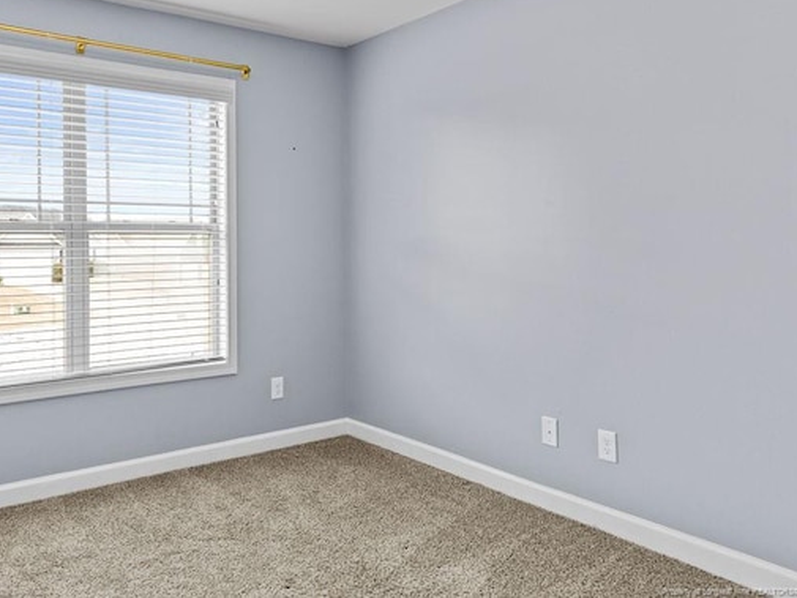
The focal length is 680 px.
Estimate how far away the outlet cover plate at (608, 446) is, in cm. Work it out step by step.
Edge pixels: (606, 430), (607, 462)
True size ≈ 12.9 cm
Apparent size = √((607 - 606)² + (462 - 430)²) = 32 px
Distance = focal length × true size / apparent size = 680 × 12.9 / 32 = 274.1 cm
